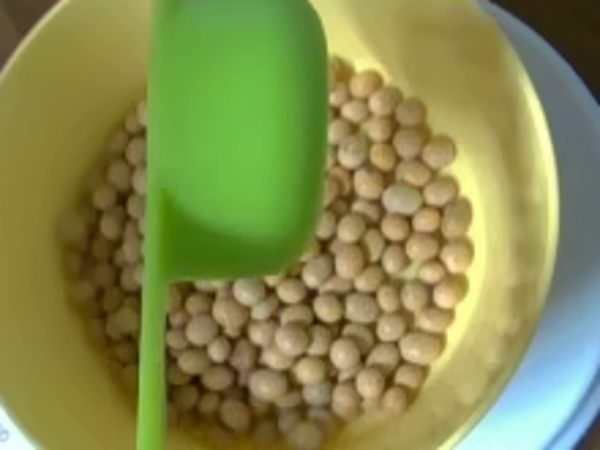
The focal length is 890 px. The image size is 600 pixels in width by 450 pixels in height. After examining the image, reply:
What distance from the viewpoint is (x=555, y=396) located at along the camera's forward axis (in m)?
0.198

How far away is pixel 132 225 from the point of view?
208 millimetres

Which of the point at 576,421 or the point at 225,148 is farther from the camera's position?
the point at 576,421

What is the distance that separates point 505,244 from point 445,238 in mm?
20

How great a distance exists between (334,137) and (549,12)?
0.264 ft

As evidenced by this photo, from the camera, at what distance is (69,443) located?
0.173 m

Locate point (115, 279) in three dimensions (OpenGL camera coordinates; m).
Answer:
(-0.044, -0.013, -0.208)

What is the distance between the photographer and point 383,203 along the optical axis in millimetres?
202

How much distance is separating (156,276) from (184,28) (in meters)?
0.033

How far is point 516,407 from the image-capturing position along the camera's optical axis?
19.8cm

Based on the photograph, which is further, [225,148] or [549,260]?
[549,260]

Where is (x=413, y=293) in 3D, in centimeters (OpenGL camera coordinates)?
(2.3, -1.5, -19.7)

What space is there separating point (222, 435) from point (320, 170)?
0.311 feet

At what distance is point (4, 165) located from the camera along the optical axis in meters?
0.190

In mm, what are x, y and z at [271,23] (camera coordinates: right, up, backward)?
(-4, 26, -119)

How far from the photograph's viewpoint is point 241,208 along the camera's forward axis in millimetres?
115

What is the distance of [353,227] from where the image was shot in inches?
7.83

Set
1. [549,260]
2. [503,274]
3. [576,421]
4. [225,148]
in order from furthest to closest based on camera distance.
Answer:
1. [576,421]
2. [503,274]
3. [549,260]
4. [225,148]

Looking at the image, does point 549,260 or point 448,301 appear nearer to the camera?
point 549,260

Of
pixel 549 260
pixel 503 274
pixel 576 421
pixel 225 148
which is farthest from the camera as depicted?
pixel 576 421

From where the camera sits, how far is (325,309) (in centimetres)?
19.7

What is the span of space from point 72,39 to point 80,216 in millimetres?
43

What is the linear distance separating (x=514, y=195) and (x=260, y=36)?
0.078 meters
